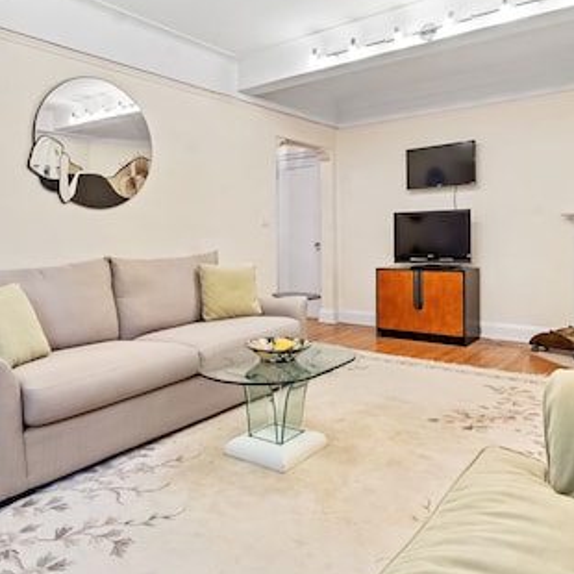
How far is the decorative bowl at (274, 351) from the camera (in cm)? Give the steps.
Endpoints: (247, 343), (308, 348)
Real size ≈ 29.9 cm
Size in pixels = sqrt((308 - 247)^2 + (348 - 343)^2) = 61 px
Focal length ≈ 520 px
Distance = focal length * real size / size in pixels = 520 * 29.9 / 61 = 254.9 cm
